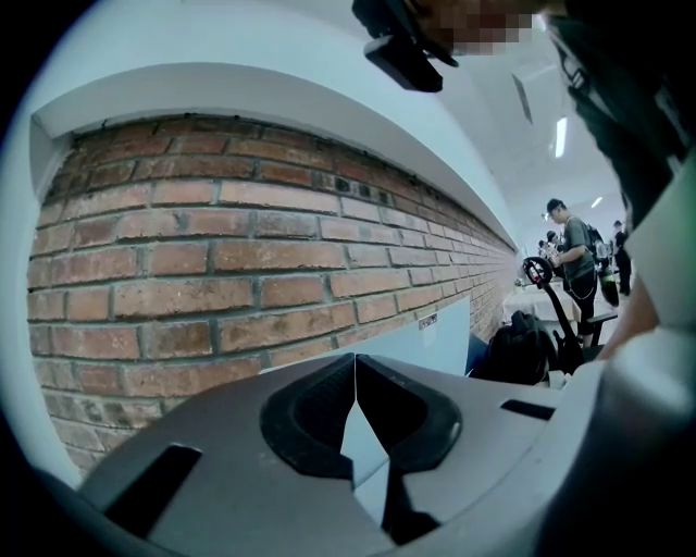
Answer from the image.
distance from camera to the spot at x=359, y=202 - 37.5 cm.
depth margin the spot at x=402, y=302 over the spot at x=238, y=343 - 19.5 cm.
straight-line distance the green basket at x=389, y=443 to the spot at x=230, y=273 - No green basket in view.
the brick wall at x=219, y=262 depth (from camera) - 20.6 cm.
